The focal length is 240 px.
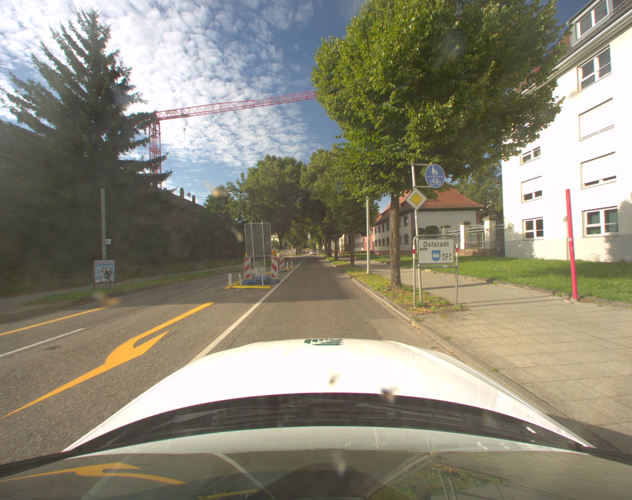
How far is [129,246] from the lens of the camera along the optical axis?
16.5 metres

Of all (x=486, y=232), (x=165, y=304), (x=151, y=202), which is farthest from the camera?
(x=486, y=232)

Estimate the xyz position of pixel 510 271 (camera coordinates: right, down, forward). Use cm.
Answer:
(783, 91, 973)

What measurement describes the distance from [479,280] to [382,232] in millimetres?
43857

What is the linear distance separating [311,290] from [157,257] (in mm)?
13923

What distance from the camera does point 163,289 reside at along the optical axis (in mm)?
10142

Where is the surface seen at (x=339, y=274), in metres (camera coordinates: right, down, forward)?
(1.16, 1.55, 14.28)

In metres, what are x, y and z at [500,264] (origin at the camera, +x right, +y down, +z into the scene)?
(9.66, 0.84, 12.65)

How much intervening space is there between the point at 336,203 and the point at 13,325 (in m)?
15.2

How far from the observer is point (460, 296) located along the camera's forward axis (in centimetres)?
658

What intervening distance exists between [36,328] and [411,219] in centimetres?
3762

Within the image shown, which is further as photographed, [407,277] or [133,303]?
[407,277]

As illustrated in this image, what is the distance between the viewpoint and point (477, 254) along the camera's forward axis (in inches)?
861

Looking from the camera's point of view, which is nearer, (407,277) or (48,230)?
(407,277)

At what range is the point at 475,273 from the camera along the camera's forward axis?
9702mm

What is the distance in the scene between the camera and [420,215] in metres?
36.0

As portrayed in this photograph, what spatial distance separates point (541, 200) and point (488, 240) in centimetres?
536

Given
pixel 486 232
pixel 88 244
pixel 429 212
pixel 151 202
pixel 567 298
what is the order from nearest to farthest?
pixel 567 298 < pixel 88 244 < pixel 151 202 < pixel 486 232 < pixel 429 212

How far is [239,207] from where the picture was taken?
87.1ft

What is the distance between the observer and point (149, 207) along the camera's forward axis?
16.8m

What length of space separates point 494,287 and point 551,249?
12.1 m

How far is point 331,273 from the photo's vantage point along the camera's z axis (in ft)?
49.6

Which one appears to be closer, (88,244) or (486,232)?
(88,244)
